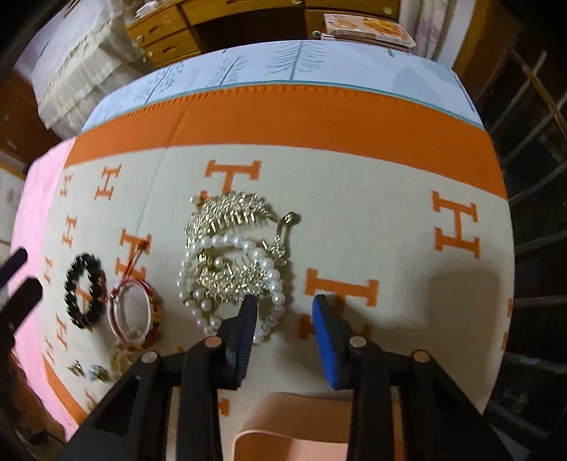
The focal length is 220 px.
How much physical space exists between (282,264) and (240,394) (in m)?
0.097

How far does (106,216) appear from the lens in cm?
17.3

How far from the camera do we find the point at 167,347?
0.445ft

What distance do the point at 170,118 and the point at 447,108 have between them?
0.961ft

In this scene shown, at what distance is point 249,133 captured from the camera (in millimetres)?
160

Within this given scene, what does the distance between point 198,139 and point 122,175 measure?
10.1 cm

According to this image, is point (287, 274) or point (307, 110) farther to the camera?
point (307, 110)

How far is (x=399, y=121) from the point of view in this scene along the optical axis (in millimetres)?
143

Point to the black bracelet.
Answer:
(83, 291)

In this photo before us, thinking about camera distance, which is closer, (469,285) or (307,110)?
(469,285)

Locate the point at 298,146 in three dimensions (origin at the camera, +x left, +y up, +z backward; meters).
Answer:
(-0.011, 0.073, -0.150)

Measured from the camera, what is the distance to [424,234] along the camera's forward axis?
124 mm

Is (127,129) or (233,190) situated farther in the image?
(127,129)

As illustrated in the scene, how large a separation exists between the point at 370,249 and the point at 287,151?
9.1 cm

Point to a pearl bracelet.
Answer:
(230,279)

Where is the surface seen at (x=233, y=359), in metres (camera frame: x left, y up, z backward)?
(0.019, -0.043, -0.072)

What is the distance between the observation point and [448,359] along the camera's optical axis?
10.3 cm

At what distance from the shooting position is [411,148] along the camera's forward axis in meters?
0.137

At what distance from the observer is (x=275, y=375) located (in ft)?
0.398
